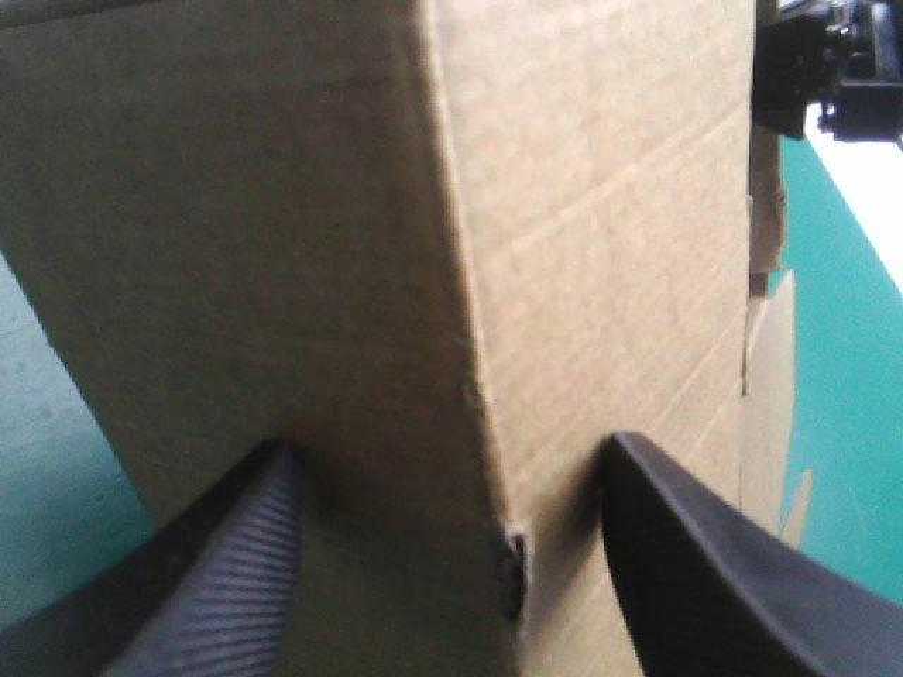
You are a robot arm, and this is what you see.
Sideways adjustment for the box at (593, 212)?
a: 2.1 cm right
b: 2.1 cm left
a: 2.1 cm right
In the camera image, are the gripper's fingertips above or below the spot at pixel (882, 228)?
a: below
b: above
a: below
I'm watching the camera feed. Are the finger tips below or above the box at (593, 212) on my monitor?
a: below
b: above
a: below
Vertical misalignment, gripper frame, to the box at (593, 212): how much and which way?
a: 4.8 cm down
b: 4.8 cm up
b: 4.8 cm up
